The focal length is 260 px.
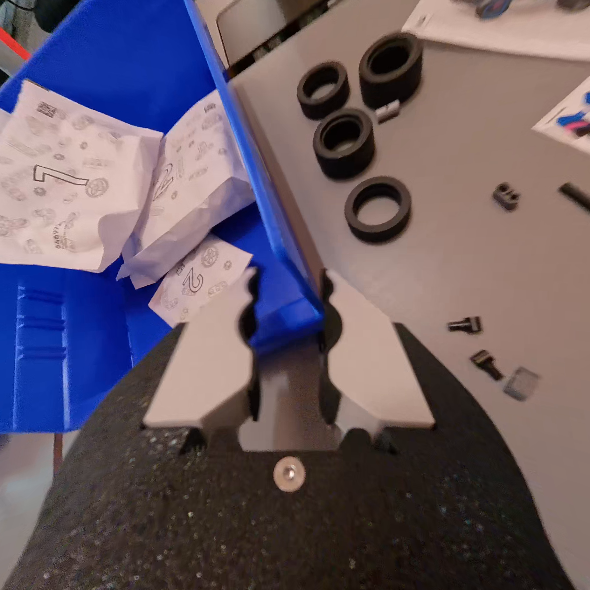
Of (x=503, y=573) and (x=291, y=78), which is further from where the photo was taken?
(x=291, y=78)

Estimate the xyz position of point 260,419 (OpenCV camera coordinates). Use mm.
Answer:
(-25, 89, 181)

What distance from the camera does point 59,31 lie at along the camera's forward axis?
204 millimetres

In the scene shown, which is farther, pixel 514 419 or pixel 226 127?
pixel 226 127

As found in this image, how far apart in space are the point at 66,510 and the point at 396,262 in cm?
17.8

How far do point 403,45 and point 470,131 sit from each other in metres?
0.08

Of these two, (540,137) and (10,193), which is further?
(10,193)

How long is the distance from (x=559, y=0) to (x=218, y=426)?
311 mm

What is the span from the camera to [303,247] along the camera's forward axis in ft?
0.66

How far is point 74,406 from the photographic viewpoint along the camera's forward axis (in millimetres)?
180

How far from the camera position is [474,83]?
0.591 feet

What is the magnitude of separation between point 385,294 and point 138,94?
11.59 inches

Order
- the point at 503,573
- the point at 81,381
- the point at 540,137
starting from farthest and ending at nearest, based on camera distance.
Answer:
the point at 81,381 → the point at 540,137 → the point at 503,573

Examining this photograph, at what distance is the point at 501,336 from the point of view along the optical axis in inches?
5.62

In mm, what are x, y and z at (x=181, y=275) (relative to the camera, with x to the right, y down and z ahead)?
(-100, -17, 224)

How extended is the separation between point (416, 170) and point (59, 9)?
2244mm

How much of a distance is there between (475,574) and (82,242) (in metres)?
0.25

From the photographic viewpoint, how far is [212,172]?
0.19m

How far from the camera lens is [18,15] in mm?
2734

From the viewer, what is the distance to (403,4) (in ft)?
0.71

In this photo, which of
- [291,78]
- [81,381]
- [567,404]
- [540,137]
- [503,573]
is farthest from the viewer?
[291,78]

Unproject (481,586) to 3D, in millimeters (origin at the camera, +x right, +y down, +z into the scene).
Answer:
(27, 43, 38)

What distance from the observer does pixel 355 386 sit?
0.07 meters
